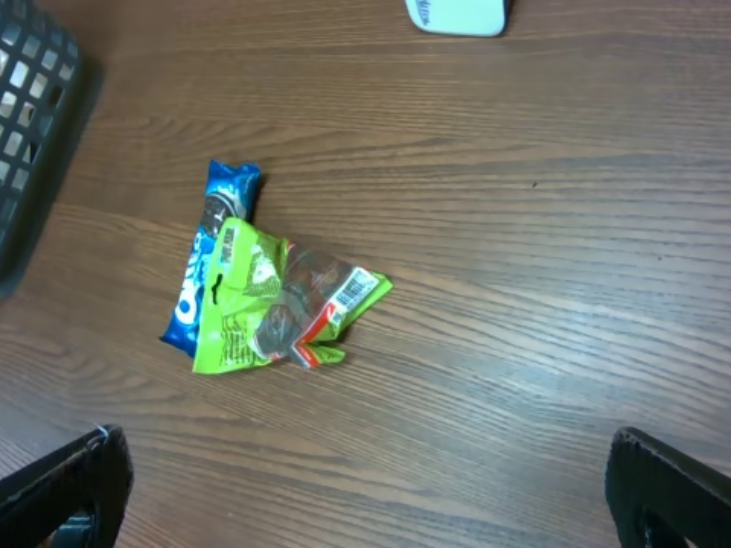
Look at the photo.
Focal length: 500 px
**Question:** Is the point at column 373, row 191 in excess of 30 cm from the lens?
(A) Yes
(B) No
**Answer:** (A) Yes

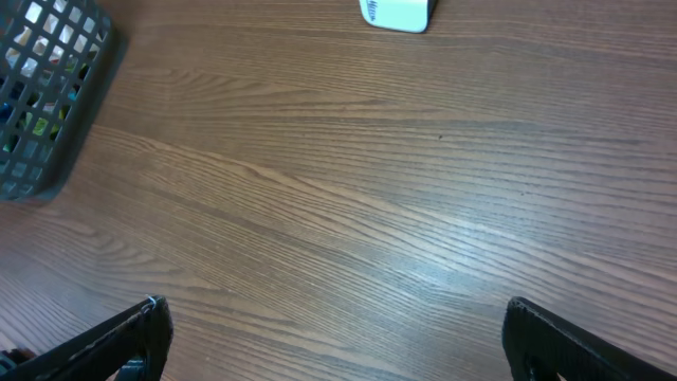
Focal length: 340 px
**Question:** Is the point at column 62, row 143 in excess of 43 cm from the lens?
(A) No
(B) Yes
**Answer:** (B) Yes

